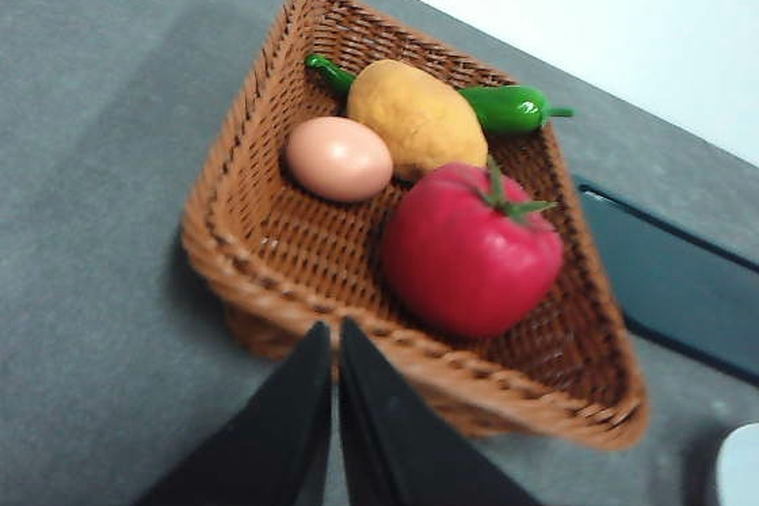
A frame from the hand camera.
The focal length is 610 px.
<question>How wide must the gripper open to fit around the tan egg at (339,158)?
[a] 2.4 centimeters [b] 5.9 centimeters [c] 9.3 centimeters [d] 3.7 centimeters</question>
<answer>b</answer>
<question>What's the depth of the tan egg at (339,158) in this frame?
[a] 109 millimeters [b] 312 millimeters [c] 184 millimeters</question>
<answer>b</answer>
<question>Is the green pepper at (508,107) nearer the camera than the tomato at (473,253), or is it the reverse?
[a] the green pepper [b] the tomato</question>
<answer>b</answer>
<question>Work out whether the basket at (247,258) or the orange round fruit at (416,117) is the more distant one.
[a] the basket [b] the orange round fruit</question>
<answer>b</answer>
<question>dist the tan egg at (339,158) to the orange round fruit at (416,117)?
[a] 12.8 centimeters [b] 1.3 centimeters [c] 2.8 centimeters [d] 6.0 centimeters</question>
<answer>d</answer>
